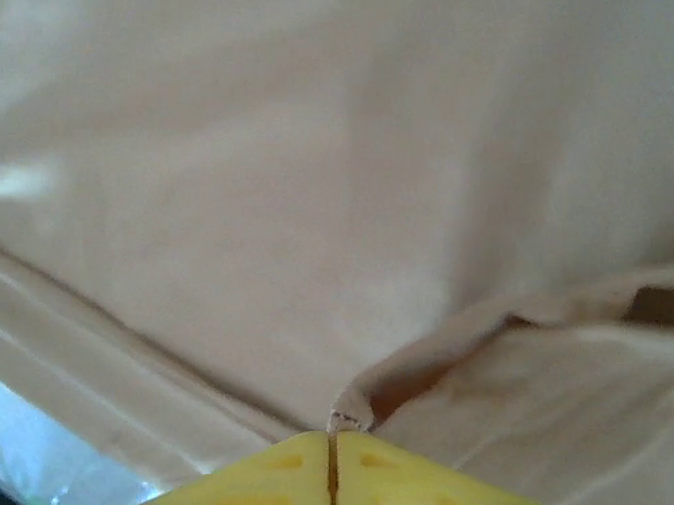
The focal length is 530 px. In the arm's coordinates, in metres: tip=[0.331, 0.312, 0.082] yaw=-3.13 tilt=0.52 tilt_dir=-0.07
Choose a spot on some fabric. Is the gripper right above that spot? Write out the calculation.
Fabric: at (303, 178)
Going straight down, the gripper lands at: (423, 338)
Offset right in the image ~ -0.045 m
Offset up in the image ~ 0.030 m
Image right, in the arm's axes = (cos(yaw), sin(yaw)) = (cos(-3.13), sin(-3.13)) = (-1.000, -0.012)
Image up, in the arm's axes = (-sin(yaw), cos(yaw)) = (0.012, -1.000)
Move = offset right * image right + offset up * image up = -0.045 * (-1.000, -0.012) + 0.030 * (0.012, -1.000) = (0.045, -0.029) m
Target = tip + move = (0.331, 0.312) + (0.045, -0.029) = (0.376, 0.283) m
Distance to move = sqrt(0.045**2 + (-0.029)**2) = 0.054 m
Lined up (within 0.02 m)? 0.054 >= 0.02, so no
